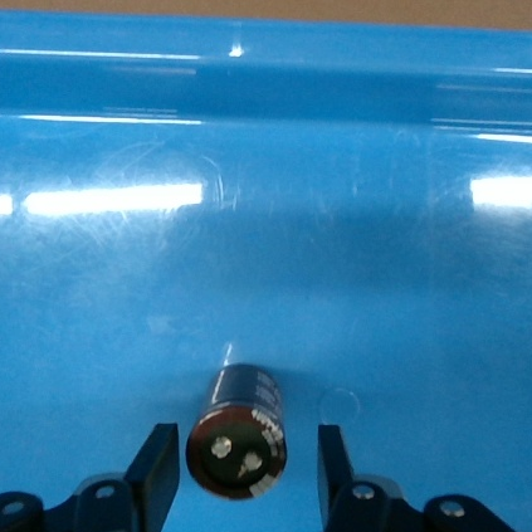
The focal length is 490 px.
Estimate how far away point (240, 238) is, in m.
0.183
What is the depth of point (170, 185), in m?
0.180
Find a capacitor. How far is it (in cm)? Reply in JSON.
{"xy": [238, 432], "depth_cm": 14.2}
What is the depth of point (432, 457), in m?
0.197
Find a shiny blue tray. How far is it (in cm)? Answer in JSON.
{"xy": [22, 292], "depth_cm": 18.4}
